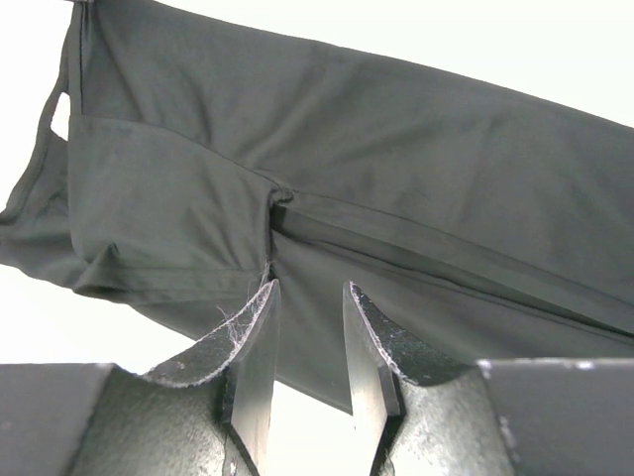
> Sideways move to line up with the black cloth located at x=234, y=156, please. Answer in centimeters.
left: 5.4
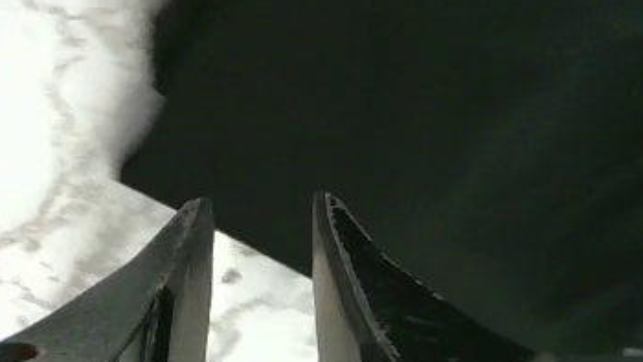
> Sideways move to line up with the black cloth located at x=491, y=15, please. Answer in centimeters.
right: 8.3
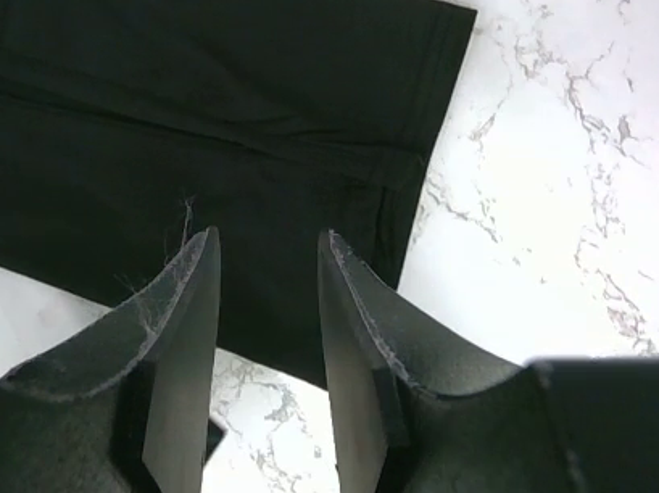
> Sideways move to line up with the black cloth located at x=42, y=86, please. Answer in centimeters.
left: 13.7
